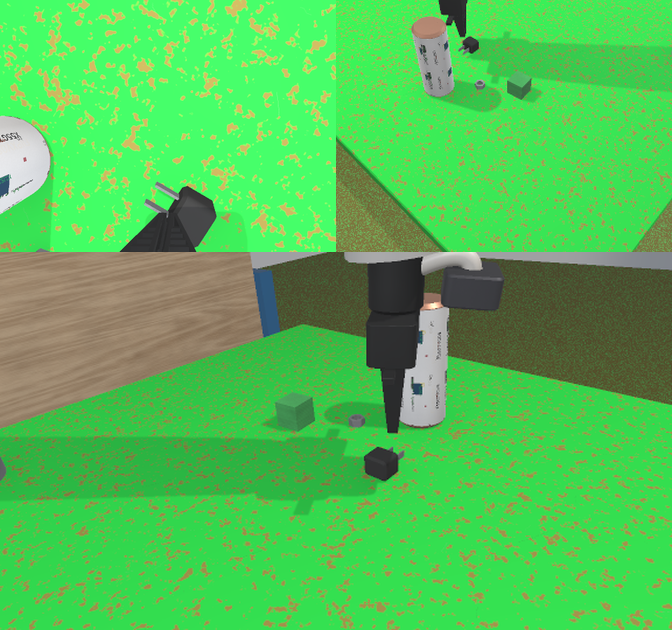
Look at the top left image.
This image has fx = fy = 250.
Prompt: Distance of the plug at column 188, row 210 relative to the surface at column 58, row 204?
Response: 3.4 inches

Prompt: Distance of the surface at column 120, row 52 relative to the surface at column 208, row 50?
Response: 2.1 inches

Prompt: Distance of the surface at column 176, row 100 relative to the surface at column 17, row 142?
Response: 3.5 inches

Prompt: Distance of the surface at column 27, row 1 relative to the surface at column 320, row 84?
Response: 7.2 inches

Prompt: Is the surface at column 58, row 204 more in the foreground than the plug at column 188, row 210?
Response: No

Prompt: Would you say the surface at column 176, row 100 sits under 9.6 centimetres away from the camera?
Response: No

